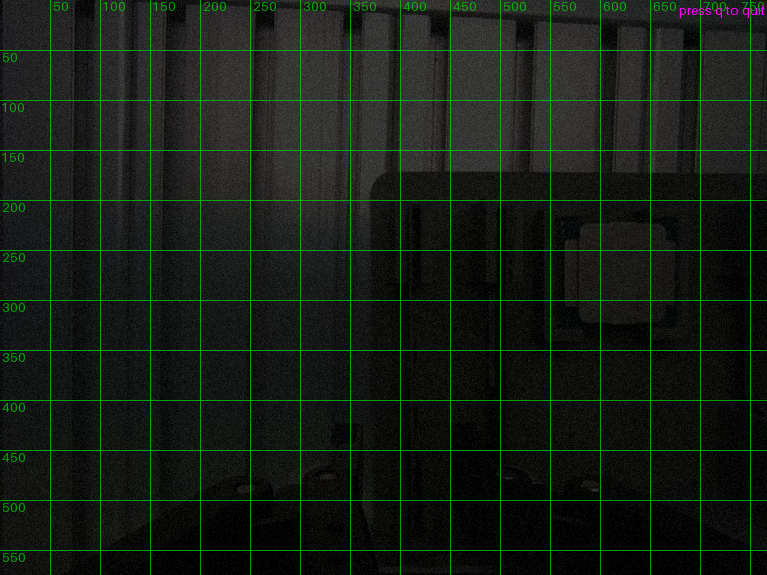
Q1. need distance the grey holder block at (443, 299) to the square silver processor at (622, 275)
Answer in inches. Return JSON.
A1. {"estimate_in": 3}

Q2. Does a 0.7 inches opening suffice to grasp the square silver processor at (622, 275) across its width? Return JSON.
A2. {"estimate": false}

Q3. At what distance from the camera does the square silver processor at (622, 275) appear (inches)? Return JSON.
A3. {"estimate_in": 8}

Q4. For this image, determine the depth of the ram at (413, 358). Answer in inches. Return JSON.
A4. {"estimate_in": 8}

